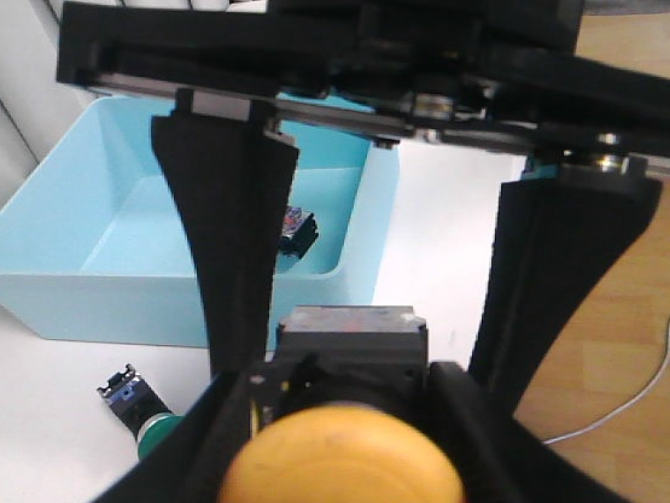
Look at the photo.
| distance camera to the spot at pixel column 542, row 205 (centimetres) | 13.6 |
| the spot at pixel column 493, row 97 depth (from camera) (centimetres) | 11.6 |
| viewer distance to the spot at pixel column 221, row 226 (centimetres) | 15.1 |
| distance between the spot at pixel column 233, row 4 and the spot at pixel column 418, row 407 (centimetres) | 88.8 |
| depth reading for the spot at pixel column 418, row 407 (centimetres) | 11.0 |
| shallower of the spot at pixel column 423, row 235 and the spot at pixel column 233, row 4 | spot at pixel column 423, row 235 |
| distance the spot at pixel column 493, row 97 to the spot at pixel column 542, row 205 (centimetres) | 3.3 |
